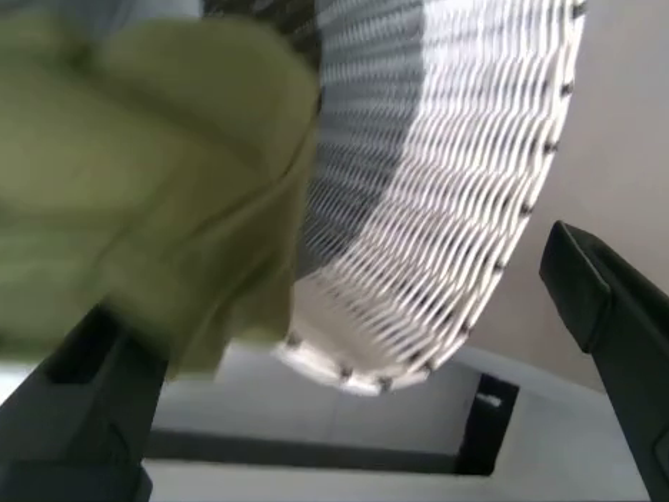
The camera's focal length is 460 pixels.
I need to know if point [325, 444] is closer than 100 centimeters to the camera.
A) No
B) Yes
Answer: B) Yes
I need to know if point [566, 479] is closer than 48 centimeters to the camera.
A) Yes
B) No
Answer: B) No
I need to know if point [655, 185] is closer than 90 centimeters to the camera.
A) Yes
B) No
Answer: A) Yes
